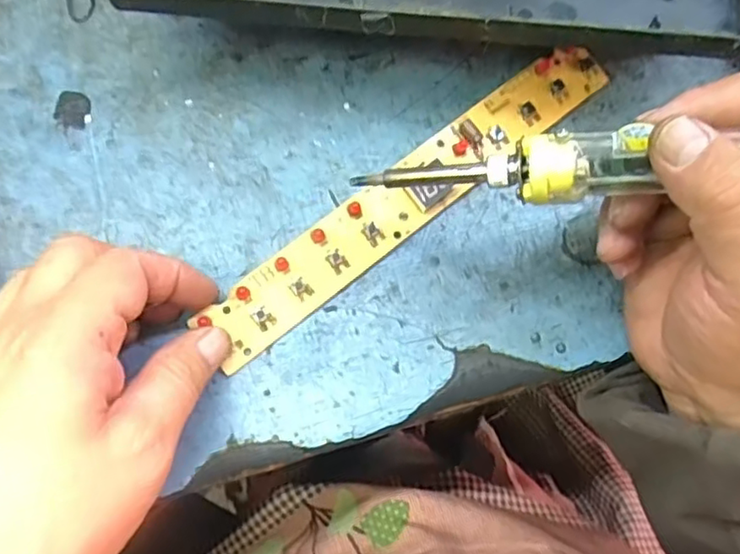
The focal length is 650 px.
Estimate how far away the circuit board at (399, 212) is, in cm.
31.0
